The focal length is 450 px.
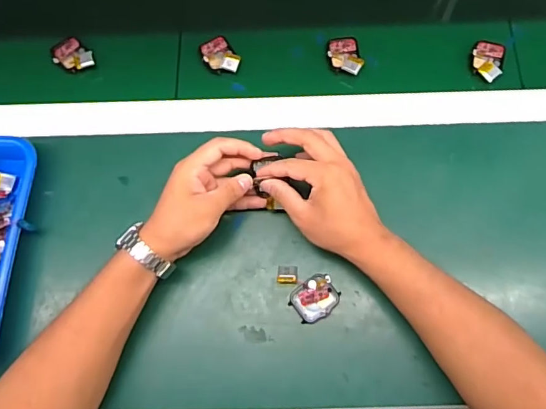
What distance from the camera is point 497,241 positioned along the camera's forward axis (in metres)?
0.462

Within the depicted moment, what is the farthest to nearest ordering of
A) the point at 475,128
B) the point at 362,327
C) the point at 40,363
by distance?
the point at 475,128, the point at 362,327, the point at 40,363

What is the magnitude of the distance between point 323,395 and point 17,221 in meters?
0.351

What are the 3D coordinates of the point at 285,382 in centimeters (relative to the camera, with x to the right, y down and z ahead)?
(1.2, 17.2, 43.5)

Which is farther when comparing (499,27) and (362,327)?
(499,27)

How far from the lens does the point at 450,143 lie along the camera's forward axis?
490 millimetres

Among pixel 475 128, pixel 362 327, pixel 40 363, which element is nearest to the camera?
pixel 40 363

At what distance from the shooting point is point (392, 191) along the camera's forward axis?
0.488m

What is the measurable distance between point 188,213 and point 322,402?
220mm

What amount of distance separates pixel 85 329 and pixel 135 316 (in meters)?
0.044

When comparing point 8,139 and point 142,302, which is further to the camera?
point 8,139

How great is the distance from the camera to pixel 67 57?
0.555m

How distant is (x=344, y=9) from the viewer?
119.1 cm

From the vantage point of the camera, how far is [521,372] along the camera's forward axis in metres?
0.352

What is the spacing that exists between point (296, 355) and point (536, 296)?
247mm

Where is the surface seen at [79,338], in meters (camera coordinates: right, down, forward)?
(-0.170, 0.118, 0.411)

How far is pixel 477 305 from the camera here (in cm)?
38.7

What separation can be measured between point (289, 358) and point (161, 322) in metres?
0.132

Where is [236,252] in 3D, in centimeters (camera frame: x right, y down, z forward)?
(-3.8, 5.0, 47.7)

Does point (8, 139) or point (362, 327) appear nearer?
point (362, 327)

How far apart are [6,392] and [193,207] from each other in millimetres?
218

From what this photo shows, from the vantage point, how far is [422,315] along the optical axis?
392 millimetres

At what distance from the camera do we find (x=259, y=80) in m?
0.537
